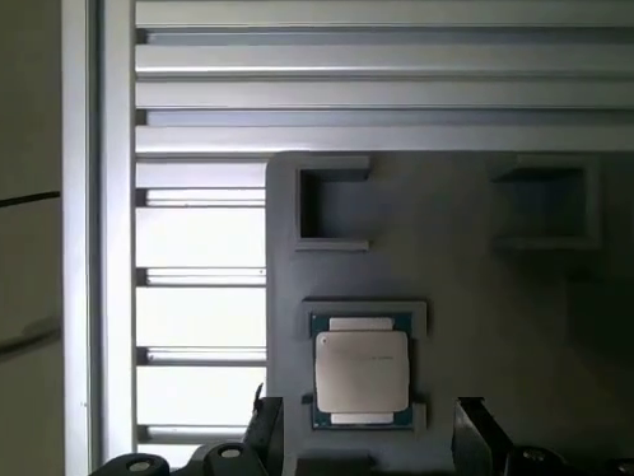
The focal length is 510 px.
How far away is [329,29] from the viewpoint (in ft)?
0.822

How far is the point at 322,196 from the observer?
242 millimetres

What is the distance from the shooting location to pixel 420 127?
246mm

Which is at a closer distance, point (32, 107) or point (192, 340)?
point (192, 340)

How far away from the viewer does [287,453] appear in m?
0.237

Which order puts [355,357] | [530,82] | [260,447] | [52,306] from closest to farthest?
[260,447]
[355,357]
[530,82]
[52,306]

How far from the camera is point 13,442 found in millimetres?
1097

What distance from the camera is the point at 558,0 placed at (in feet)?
0.805

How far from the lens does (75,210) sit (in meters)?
0.251

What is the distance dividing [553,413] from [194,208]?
7.93 inches

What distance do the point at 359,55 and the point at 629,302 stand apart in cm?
16.3

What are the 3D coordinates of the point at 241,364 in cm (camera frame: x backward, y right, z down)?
(-24.8, -3.8, 6.3)

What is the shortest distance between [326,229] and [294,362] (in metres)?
0.065

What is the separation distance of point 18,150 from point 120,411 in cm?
105.7

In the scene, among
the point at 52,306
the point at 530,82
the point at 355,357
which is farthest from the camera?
the point at 52,306

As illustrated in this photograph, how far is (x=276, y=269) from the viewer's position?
241 millimetres

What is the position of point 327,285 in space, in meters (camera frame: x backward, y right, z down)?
(-0.239, 0.005, 0.023)

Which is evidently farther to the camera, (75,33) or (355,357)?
(75,33)

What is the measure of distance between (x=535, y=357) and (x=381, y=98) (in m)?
0.146

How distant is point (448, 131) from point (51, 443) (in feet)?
3.873

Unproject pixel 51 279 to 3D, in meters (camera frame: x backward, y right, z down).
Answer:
(-1.098, -0.576, 0.090)

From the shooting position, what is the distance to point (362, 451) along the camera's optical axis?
23.7cm
